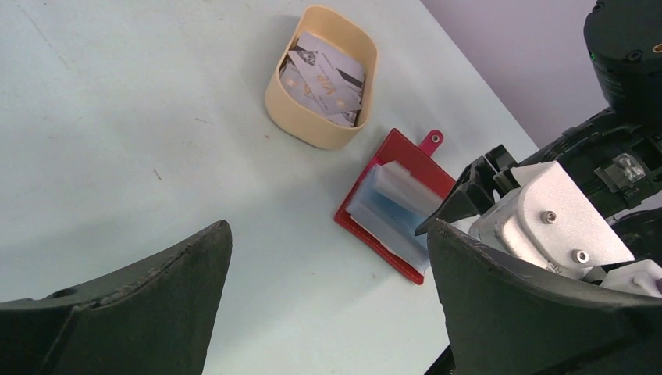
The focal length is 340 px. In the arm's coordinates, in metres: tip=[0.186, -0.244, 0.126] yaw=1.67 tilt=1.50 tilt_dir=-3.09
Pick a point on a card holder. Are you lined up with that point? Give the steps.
Card holder: at (398, 150)
Going straight down, the gripper lands at: (248, 299)
Offset right in the picture ≈ 0.145 m
Offset up in the picture ≈ 0.185 m
Picture right, in the arm's axes = (cos(yaw), sin(yaw)) = (cos(1.67), sin(1.67)) = (-0.099, 0.995)
Picture up, in the arm's axes = (-sin(yaw), cos(yaw)) = (-0.995, -0.099)
Move = offset right · picture right + offset up · picture up = 0.145 · (-0.099, 0.995) + 0.185 · (-0.995, -0.099) = (-0.198, 0.126) m
New position = tip + move = (0.186, -0.244) + (-0.198, 0.126) = (-0.012, -0.118) m
Length of the move = √((-0.198)² + 0.126²) = 0.235 m
Lined up (within 0.02 m)? 0.235 ≥ 0.02, so no
